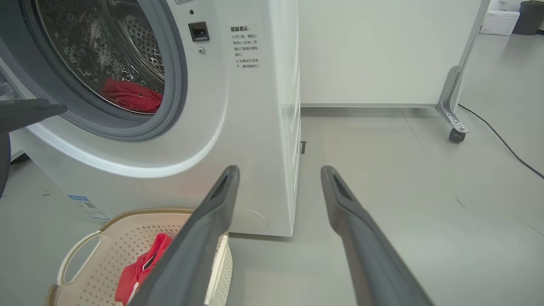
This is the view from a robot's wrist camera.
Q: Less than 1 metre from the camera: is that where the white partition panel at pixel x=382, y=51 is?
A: yes
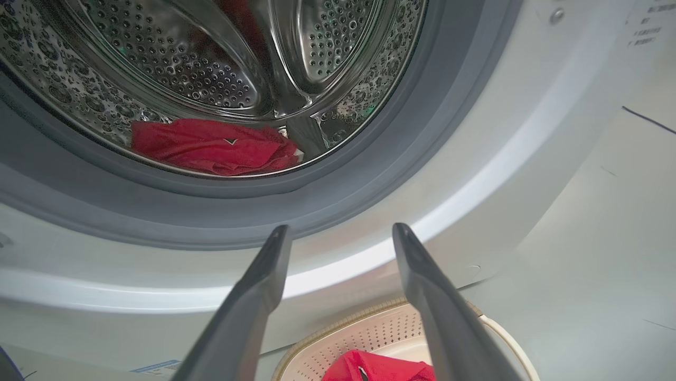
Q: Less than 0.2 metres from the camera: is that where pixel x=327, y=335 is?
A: no
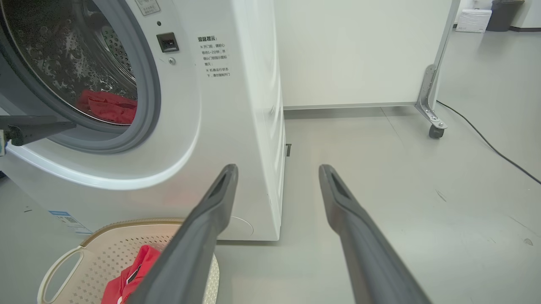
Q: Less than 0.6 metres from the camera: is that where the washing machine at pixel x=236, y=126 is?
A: yes
